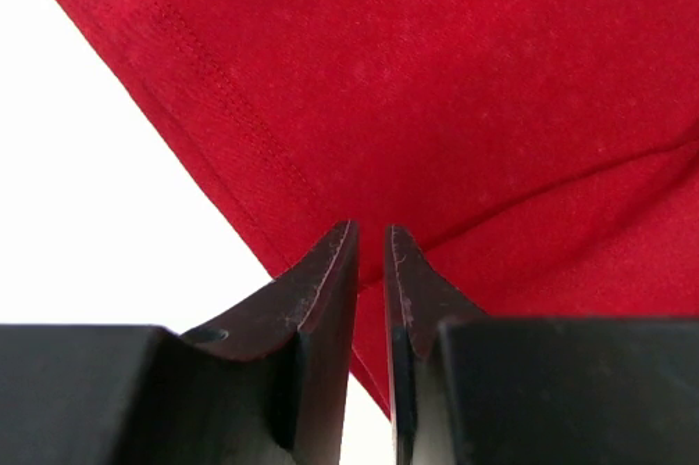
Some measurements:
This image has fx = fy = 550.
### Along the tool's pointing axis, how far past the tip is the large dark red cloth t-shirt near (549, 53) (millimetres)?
Roughly 74 mm.

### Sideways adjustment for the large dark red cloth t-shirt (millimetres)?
Best guess: 62 mm right.

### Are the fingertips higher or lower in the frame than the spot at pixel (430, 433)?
The fingertips are higher in the frame.

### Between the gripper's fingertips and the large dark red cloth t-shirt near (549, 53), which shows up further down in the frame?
In the frame, the gripper's fingertips appear further down.

